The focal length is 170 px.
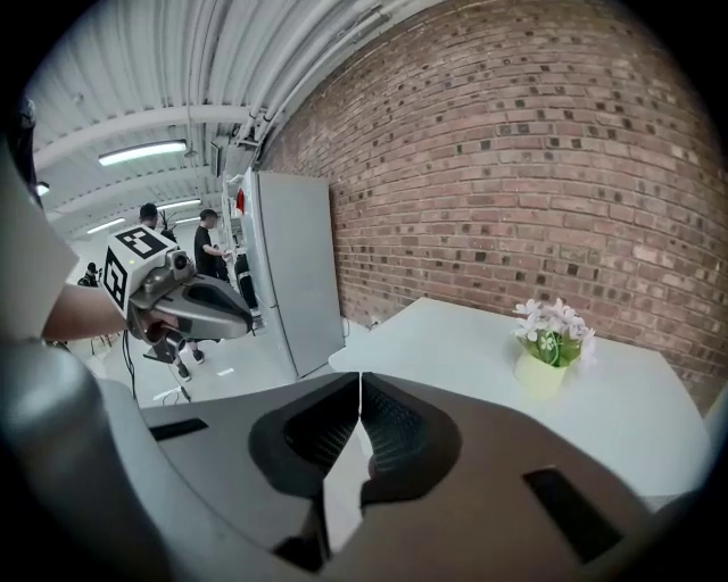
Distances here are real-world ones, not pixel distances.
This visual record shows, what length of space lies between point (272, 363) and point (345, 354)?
54.60 inches

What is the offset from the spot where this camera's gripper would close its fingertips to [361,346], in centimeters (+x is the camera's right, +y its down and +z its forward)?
(-0.1, 13.9, 46.6)

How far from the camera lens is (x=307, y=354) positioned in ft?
4.360

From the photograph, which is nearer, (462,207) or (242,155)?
(462,207)

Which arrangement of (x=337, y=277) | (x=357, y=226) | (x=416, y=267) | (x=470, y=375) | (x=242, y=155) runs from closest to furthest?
1. (x=470, y=375)
2. (x=416, y=267)
3. (x=357, y=226)
4. (x=337, y=277)
5. (x=242, y=155)

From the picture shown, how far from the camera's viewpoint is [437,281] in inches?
33.88

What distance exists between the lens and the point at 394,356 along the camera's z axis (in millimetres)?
512

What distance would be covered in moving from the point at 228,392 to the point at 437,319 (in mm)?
1726

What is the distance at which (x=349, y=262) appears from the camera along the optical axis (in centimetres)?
134.1

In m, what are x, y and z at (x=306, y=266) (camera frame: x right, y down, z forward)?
(-0.406, -0.165, 1.193)

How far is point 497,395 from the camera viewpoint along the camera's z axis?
0.320m

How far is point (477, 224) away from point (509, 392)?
63.7cm

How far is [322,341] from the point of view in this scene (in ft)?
4.637

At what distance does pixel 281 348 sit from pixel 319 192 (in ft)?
3.909

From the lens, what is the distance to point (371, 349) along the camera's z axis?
552mm

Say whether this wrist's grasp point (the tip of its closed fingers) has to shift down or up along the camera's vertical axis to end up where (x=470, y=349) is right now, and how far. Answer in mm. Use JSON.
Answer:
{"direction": "down", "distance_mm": 140}

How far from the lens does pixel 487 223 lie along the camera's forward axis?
605mm

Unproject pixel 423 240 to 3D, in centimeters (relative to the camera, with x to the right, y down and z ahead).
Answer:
(31.1, -25.6, 85.1)

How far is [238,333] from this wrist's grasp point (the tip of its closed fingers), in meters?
0.134

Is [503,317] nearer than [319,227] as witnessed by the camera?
Yes

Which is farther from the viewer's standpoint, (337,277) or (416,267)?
(337,277)

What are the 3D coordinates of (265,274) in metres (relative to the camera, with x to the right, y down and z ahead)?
(-0.621, -0.097, 1.012)

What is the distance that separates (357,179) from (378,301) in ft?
2.816

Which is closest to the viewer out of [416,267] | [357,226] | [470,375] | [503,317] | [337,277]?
[470,375]

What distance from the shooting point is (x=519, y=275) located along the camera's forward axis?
0.567 meters

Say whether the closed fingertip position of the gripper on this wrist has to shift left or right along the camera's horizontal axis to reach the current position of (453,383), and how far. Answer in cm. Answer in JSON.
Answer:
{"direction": "right", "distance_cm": 23.8}

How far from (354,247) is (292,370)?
3.574ft
